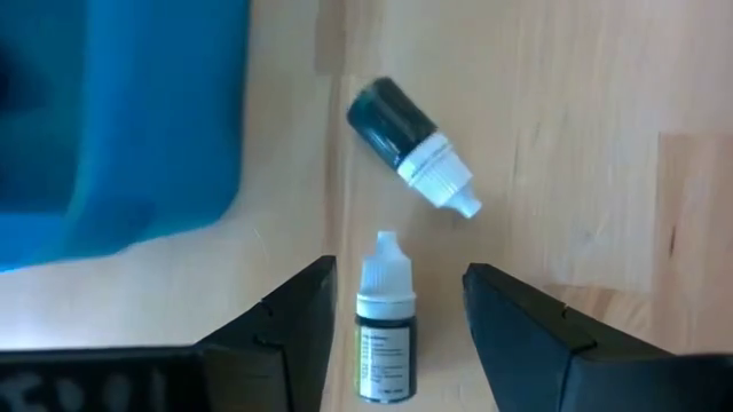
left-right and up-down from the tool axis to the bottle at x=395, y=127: left 0.2 cm, up 4.0 cm
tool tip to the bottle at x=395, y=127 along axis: 2.1 cm
